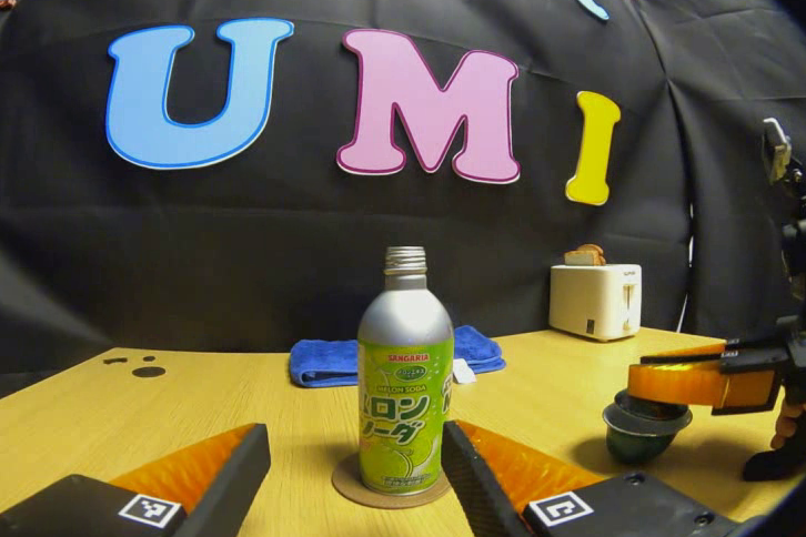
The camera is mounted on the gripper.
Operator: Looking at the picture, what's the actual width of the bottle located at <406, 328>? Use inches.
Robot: 2.1 inches
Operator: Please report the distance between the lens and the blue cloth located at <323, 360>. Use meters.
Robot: 0.496 meters
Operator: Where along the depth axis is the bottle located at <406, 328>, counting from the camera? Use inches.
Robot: 7.5 inches
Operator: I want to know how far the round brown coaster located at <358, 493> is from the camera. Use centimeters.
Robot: 20.3 centimeters
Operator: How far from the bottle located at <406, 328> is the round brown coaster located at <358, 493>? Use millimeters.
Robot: 144 millimeters
